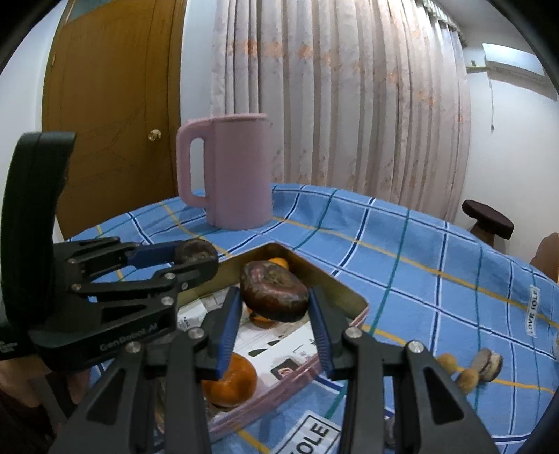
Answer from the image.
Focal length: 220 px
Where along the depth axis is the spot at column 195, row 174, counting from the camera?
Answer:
97.0 centimetres
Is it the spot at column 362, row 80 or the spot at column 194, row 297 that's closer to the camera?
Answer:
the spot at column 194, row 297
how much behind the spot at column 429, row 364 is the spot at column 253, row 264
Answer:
7.2 centimetres
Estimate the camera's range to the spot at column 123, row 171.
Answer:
80.8 centimetres
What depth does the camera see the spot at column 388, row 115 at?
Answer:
101.4 centimetres
